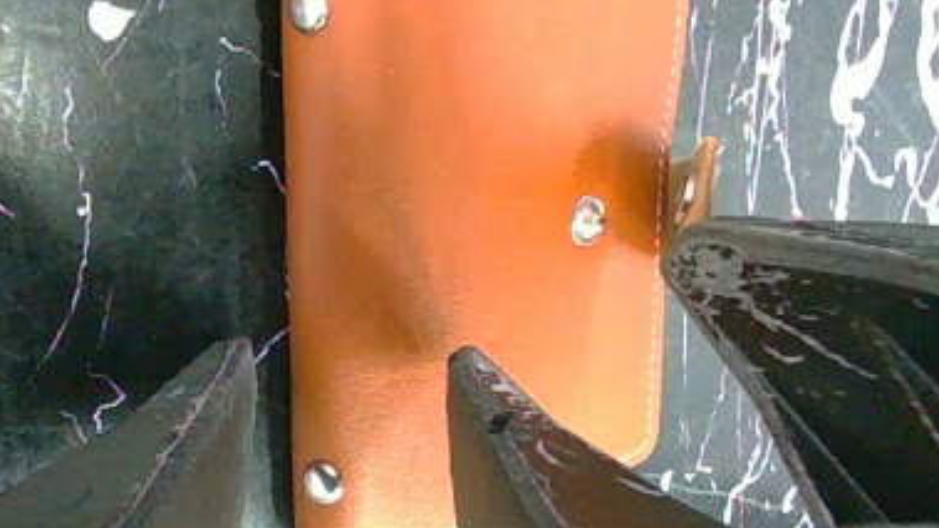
Query: With pixel x increasing to the right, is the metal stud @ (308, 6)'s x-coordinate minus the image centre's x positive or negative?
Result: Negative
Query: To centre the metal stud @ (308, 6) in the frame, would a right or left pan of the camera help?
Result: Left
